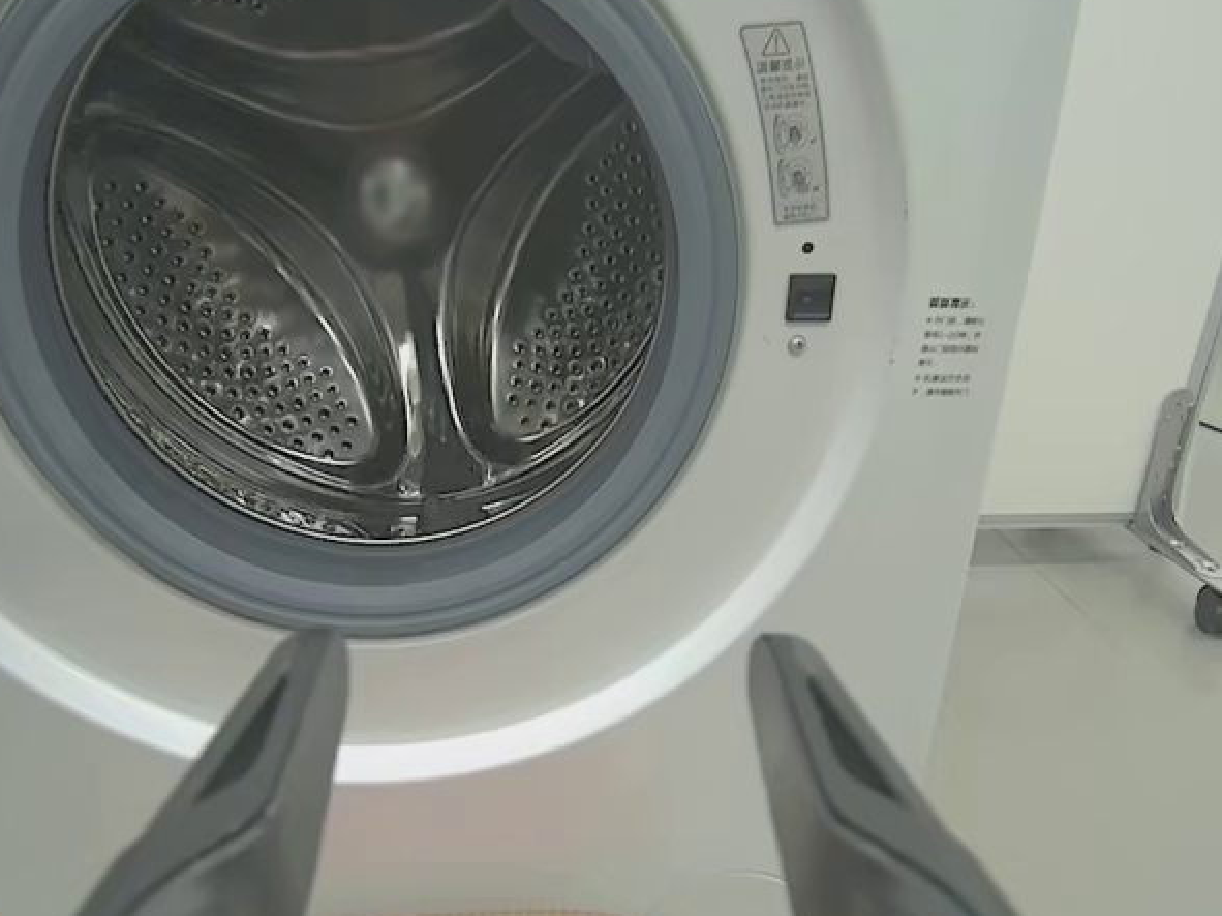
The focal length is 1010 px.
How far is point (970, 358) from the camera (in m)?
0.413
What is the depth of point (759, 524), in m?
0.452
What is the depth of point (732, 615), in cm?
46.5
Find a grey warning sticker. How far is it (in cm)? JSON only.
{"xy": [780, 52], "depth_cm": 36.4}
